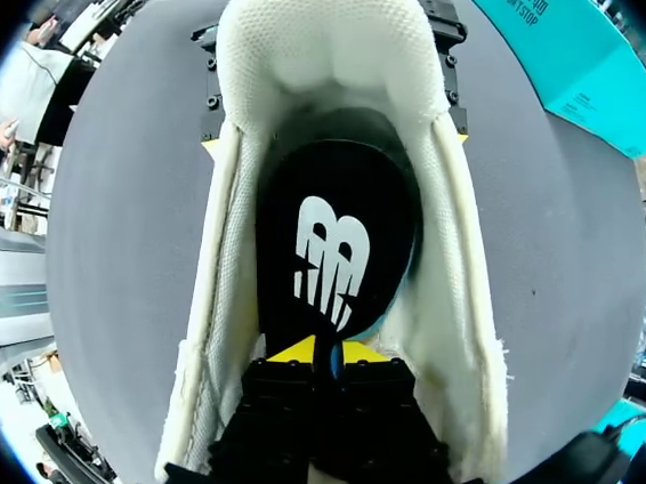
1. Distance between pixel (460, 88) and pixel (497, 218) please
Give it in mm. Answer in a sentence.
From pixel (460, 88) to pixel (497, 218) it is 105 mm.
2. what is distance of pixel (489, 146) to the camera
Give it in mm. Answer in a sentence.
Measured from the camera, pixel (489, 146) is 130 mm away.
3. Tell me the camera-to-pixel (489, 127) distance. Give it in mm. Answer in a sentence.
In camera coordinates, pixel (489, 127) has a depth of 131 mm.
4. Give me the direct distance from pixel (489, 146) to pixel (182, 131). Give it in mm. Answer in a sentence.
A string stretched from pixel (489, 146) to pixel (182, 131) would measure 232 mm.
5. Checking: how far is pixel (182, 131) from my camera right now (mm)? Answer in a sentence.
The depth of pixel (182, 131) is 154 mm.
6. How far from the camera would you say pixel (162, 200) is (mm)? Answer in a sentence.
From the viewpoint of this photo, pixel (162, 200) is 150 mm away.
